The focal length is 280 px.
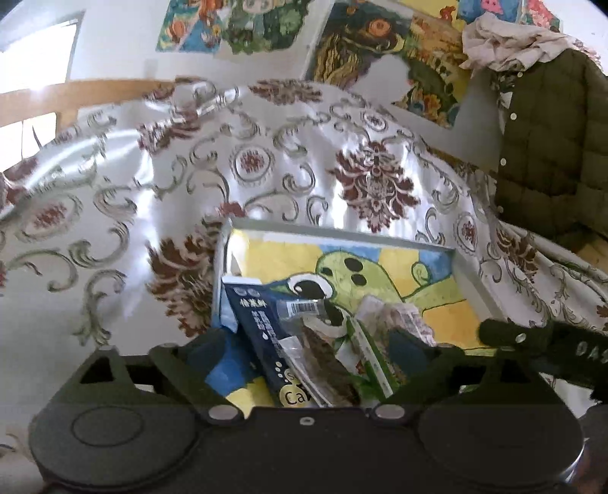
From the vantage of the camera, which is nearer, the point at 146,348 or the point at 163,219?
the point at 146,348

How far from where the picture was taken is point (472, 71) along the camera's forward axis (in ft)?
2.100

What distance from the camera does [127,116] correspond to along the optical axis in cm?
38.0

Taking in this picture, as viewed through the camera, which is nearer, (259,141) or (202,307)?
(202,307)

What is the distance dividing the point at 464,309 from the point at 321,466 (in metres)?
0.391

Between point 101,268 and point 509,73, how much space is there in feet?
3.345

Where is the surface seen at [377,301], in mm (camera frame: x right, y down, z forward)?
(83, 46, 326)

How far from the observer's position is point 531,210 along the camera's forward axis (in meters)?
0.556

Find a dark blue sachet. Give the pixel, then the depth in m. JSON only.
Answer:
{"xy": [258, 323], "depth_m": 0.245}

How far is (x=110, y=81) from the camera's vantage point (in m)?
0.382

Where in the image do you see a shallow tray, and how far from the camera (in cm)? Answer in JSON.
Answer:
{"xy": [471, 281], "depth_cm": 37.9}

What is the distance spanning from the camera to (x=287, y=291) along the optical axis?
0.987ft

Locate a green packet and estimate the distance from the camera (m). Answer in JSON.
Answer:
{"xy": [369, 350], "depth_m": 0.237}

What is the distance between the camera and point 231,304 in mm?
250

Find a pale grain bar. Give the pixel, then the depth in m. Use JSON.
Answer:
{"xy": [403, 315], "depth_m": 0.263}

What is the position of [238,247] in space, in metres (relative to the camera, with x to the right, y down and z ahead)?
(-0.077, -0.016, 0.313)

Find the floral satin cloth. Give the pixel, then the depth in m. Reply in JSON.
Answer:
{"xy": [152, 198], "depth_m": 0.327}

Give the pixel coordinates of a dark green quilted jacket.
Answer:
(551, 152)

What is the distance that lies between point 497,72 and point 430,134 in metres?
0.349

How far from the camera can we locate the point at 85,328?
0.514ft

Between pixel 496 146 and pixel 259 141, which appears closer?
pixel 259 141

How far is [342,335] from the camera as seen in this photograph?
10.90 inches

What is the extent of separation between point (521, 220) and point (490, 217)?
0.626ft
